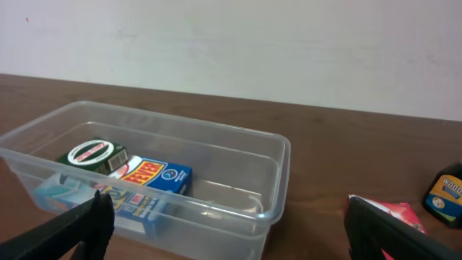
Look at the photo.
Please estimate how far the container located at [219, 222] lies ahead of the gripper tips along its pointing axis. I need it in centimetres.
7.5 cm
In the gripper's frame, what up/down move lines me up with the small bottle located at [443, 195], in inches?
5.0 in down
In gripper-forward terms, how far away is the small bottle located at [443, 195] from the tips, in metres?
0.162 m
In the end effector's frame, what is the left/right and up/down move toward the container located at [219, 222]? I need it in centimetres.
0.9 cm left / 8.3 cm down
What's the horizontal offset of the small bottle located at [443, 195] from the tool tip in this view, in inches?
10.6 in right
